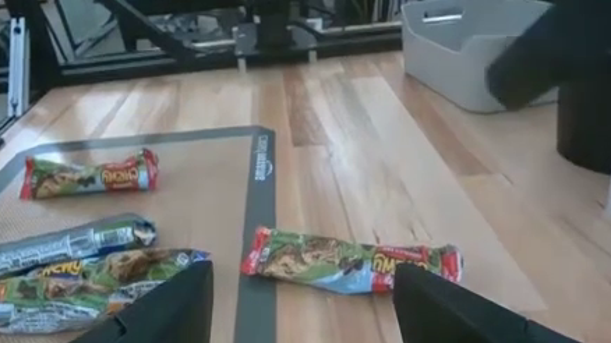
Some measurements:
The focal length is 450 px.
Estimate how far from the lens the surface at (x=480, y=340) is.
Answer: roughly 0.073 metres
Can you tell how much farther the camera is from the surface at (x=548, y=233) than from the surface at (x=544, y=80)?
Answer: roughly 0.118 metres
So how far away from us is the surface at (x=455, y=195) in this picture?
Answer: roughly 0.377 metres
